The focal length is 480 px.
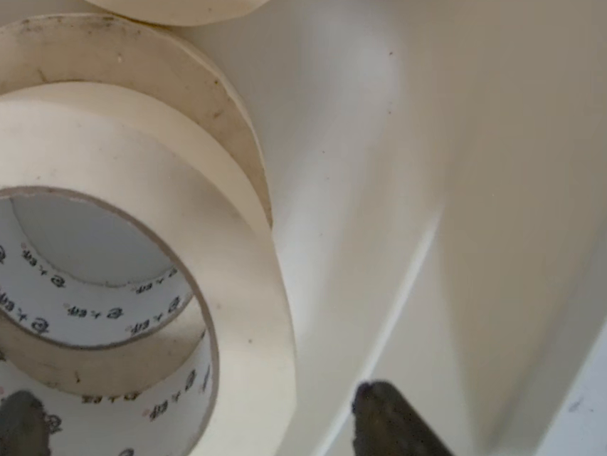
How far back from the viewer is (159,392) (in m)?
0.149

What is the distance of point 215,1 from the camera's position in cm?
12.2

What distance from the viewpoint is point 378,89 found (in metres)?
0.175

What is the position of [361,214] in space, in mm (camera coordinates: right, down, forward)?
(19, -6, 188)

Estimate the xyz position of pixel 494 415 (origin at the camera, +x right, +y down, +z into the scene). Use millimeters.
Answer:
(40, 37, 127)

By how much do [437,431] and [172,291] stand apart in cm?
8.4

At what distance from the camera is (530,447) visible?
0.399ft

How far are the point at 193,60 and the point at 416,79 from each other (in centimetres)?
8.3

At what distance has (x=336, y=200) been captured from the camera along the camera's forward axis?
0.609 ft

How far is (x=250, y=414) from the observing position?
120 mm

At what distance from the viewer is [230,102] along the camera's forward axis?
0.133 metres

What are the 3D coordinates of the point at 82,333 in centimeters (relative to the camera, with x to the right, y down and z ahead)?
(-7.3, 3.3, 15.2)

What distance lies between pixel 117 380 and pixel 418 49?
14.4 cm

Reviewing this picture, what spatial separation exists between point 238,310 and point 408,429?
38 millimetres

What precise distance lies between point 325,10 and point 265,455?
0.127m

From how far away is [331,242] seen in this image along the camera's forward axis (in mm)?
190

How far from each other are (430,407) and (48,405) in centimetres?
11.0

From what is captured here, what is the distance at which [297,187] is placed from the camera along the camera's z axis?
181 mm
